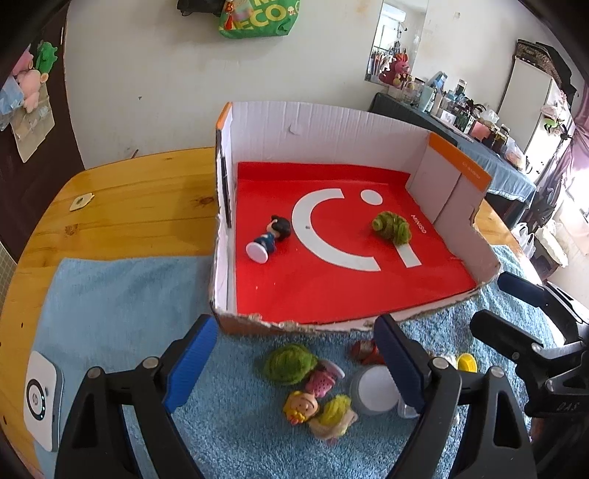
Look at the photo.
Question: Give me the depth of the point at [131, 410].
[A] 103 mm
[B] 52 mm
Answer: [A]

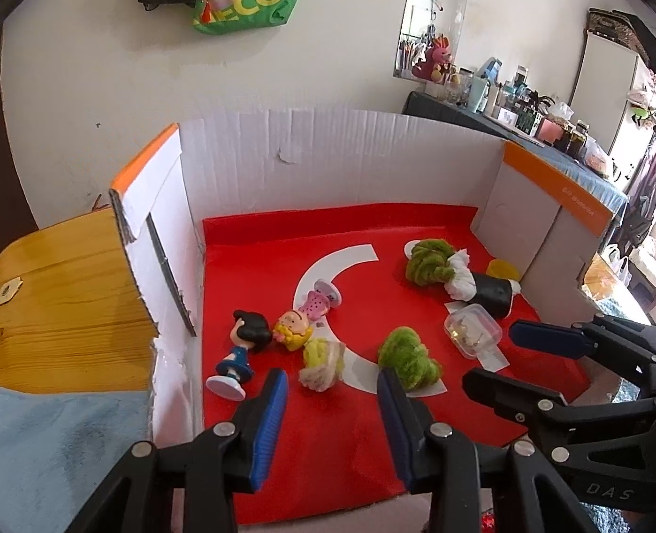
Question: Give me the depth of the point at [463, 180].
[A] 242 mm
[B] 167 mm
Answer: [A]

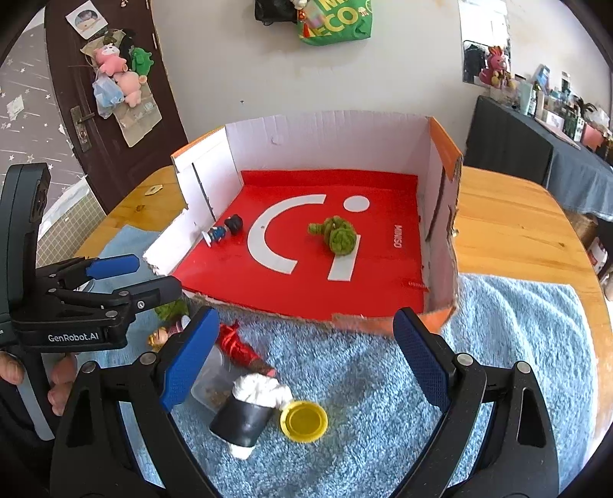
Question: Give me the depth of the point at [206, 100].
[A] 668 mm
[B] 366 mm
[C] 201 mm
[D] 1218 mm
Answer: [D]

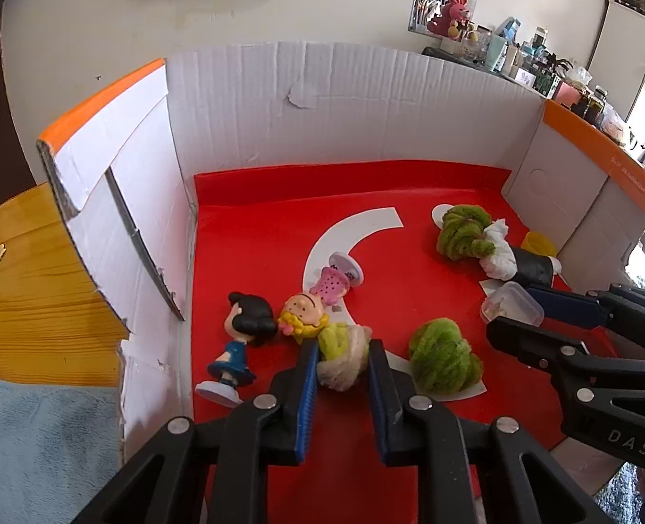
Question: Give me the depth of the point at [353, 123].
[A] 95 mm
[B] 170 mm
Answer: [B]

